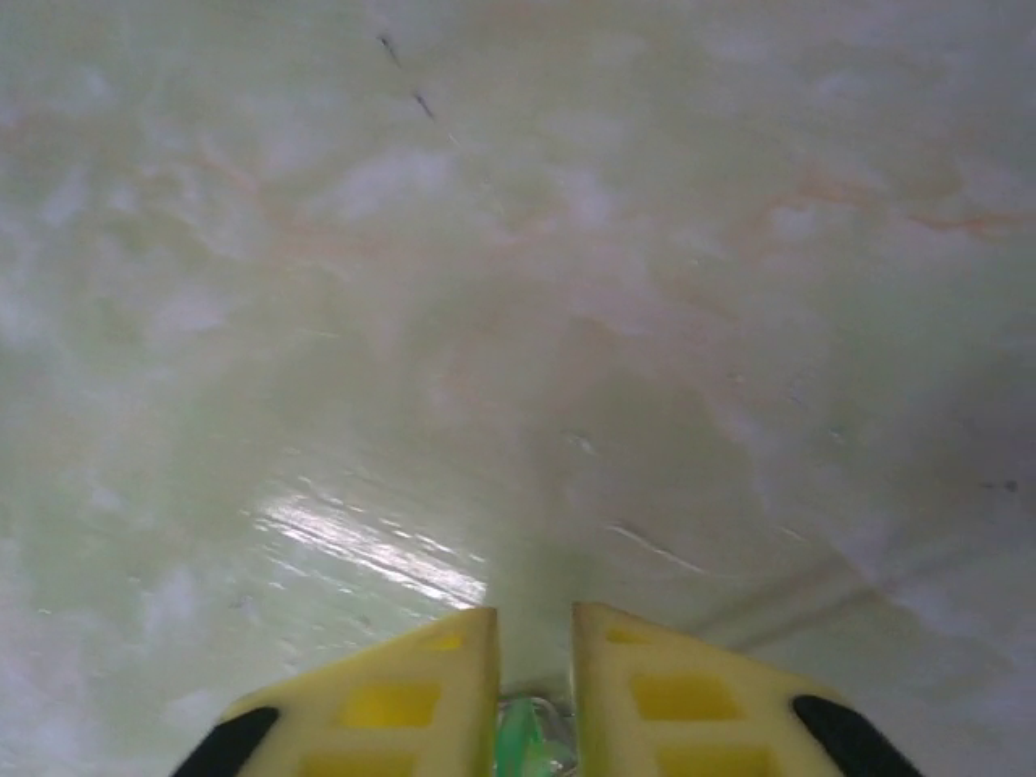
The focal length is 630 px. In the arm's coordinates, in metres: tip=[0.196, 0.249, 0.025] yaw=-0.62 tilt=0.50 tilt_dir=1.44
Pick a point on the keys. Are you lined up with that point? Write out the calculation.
Keys: pixel (522, 748)
Going straight down, the gripper lands at: (555, 604)
Offset right in the picture ≈ -0.005 m
Offset up in the picture ≈ -0.023 m
Picture right, in the arm's axes = (cos(yaw), sin(yaw)) = (cos(-0.62), sin(-0.62)) = (0.814, -0.581)
Picture up, in the arm's axes = (-sin(yaw), cos(yaw)) = (0.581, 0.814)
Move = offset right × picture right + offset up × picture up = -0.005 × (0.814, -0.581) + (-0.023) × (0.581, 0.814) = (-0.017, -0.016) m
New position = tip + move = (0.196, 0.249) + (-0.017, -0.016) = (0.179, 0.233) m
Distance to move = √((-0.017)² + (-0.016)²) = 0.023 m
Lined up (within 0.02 m)? 0.023 ≥ 0.02, so no
